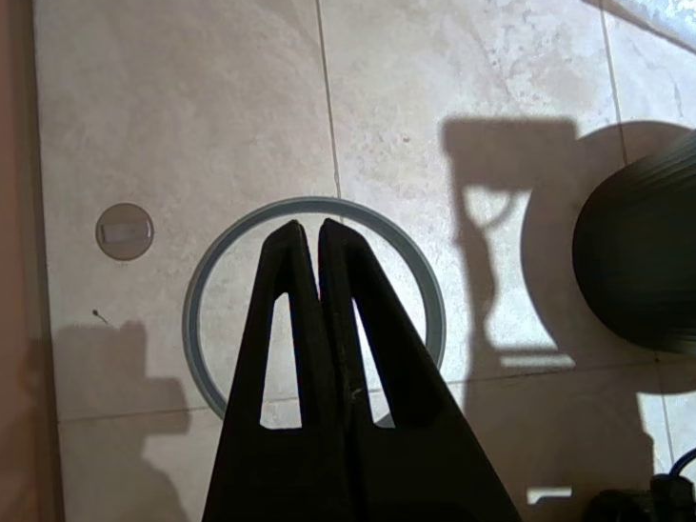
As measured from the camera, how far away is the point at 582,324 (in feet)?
2.235

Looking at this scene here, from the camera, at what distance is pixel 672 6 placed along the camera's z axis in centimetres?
71.4

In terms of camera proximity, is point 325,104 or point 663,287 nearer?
point 663,287

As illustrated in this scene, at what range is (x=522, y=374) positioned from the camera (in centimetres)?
66.4

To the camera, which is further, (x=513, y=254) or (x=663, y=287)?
(x=513, y=254)

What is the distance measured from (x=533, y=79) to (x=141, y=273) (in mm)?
463

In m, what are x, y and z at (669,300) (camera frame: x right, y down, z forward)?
(0.254, 0.032, 0.544)

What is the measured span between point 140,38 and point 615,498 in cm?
64.1

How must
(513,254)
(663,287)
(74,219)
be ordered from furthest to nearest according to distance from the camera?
(513,254) → (74,219) → (663,287)

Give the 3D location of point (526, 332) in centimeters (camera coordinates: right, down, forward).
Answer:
(17.6, 7.4, 67.0)

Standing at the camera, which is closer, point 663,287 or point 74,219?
point 663,287

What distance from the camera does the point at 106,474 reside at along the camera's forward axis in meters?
0.585

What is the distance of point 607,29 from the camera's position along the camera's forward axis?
2.382 ft

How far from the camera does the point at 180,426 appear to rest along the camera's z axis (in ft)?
1.975

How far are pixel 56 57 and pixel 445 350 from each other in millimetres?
504

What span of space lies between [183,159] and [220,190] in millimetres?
50

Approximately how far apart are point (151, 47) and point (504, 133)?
0.383m

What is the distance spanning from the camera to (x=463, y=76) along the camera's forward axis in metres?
0.693

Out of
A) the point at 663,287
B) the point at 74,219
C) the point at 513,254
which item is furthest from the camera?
the point at 513,254

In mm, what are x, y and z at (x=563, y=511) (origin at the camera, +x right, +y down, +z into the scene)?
(210, 251, 655)

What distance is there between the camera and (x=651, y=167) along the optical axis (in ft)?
1.935

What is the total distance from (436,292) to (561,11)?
33.8cm

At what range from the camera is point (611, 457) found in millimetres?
669
